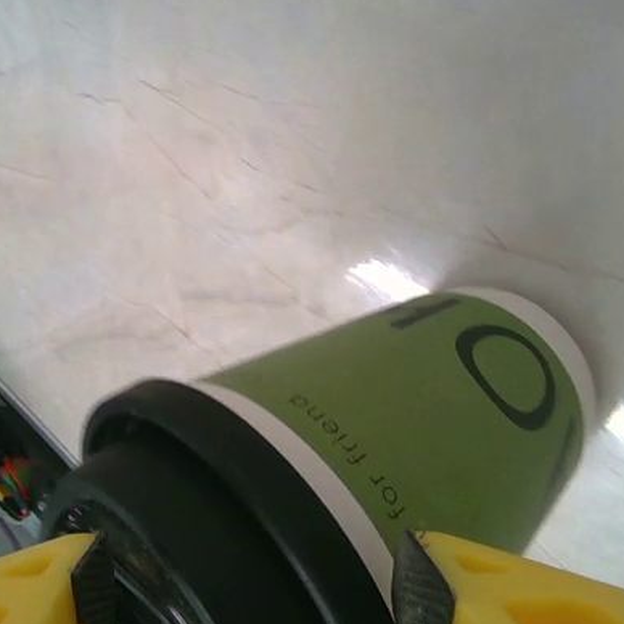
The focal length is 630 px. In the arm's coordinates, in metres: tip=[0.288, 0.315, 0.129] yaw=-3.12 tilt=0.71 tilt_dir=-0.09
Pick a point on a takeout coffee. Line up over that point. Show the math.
Takeout coffee: at (426, 406)
Spot straight below the gripper: (251, 565)
Error right in the picture ≈ 0.004 m
Error up in the picture ≈ 0.007 m
Picture right, in the arm's axes = (cos(yaw), sin(yaw)) = (cos(-3.12), sin(-3.12)) = (-1.000, -0.022)
Picture up, in the arm's axes = (-sin(yaw), cos(yaw)) = (0.022, -1.000)
Move = error right * picture right + error up * picture up = 0.004 * (-1.000, -0.022) + 0.007 * (0.022, -1.000) = (-0.004, -0.007) m
New position = tip + move = (0.288, 0.315) + (-0.004, -0.007) = (0.284, 0.308) m
Length of the move = sqrt((-0.004)^2 + (-0.007)^2) = 0.008 m
Lined up to begin with (within 0.02 m)? 0.008 < 0.02, so yes
